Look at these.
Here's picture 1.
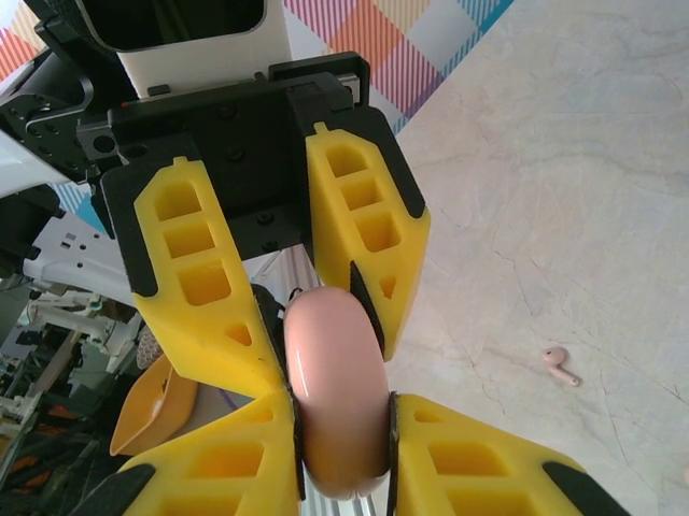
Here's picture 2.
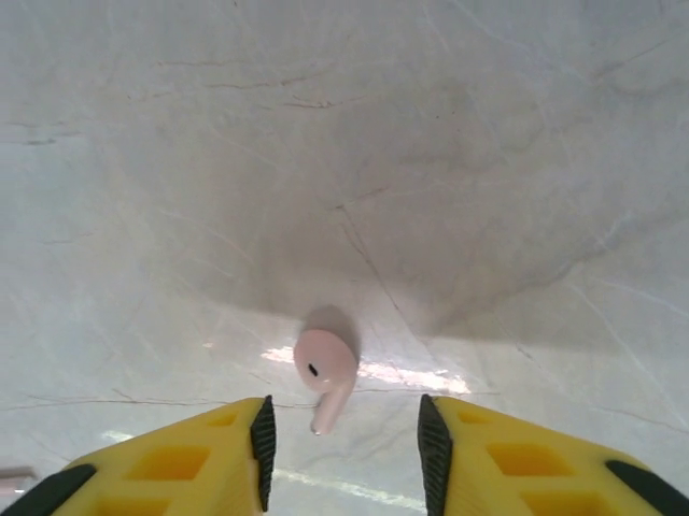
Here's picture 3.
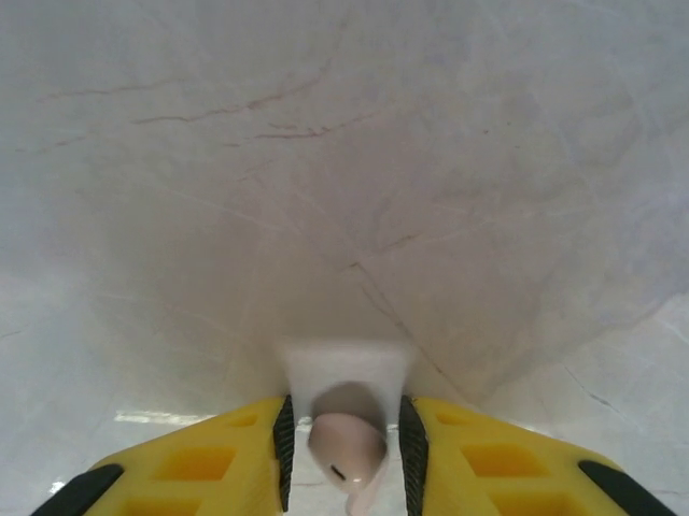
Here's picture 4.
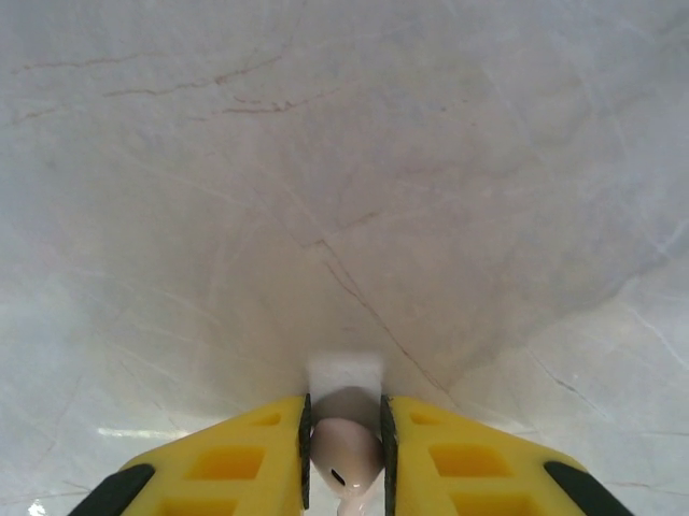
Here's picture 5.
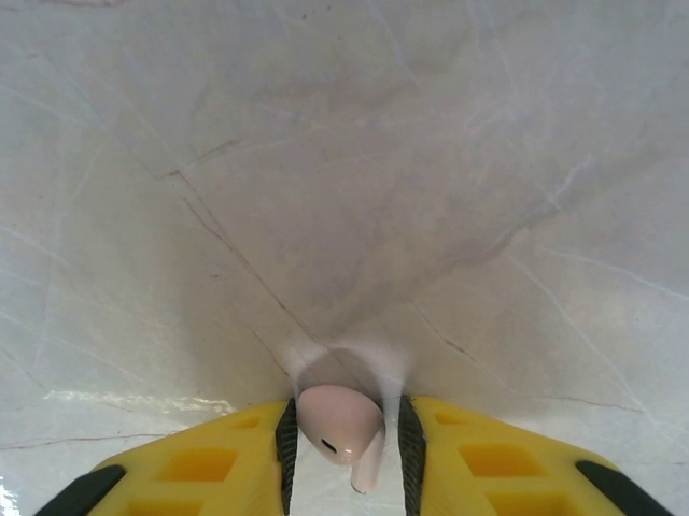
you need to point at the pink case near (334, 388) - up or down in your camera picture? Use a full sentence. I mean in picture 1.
As shown by the wrist cam, the gripper reaches the pink case near (334, 388) in aim by moving up.
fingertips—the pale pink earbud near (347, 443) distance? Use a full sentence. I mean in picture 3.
The separation between the fingertips and the pale pink earbud near (347, 443) measures 6 millimetres.
